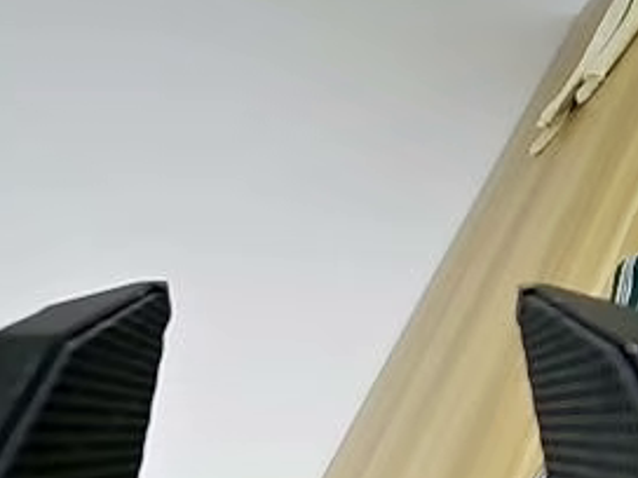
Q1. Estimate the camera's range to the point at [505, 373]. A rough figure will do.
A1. 46cm.

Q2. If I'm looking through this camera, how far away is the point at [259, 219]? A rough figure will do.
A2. 74cm.

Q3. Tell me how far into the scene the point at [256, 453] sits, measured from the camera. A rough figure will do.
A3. 68cm.

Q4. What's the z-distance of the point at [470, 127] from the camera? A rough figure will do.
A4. 85cm.

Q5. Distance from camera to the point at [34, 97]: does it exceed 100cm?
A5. No.

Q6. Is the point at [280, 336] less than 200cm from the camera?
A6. Yes.

